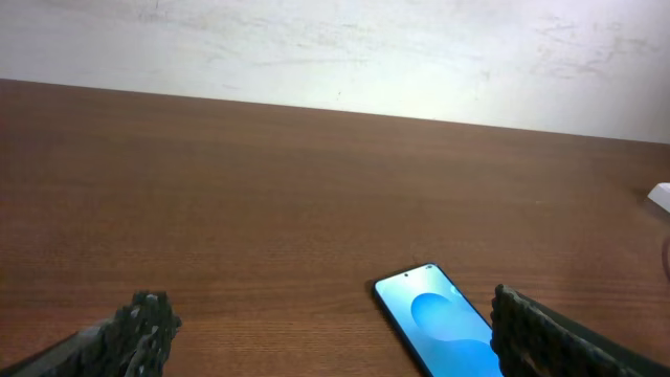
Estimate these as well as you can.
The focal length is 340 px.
Question: I need to center on the phone. Shift left or right?
A. right
B. left
Answer: A. right

Question: How far ahead of your fingertips is the phone, counting only the way the gripper faces?
A. 68 mm
B. 128 mm
Answer: B. 128 mm

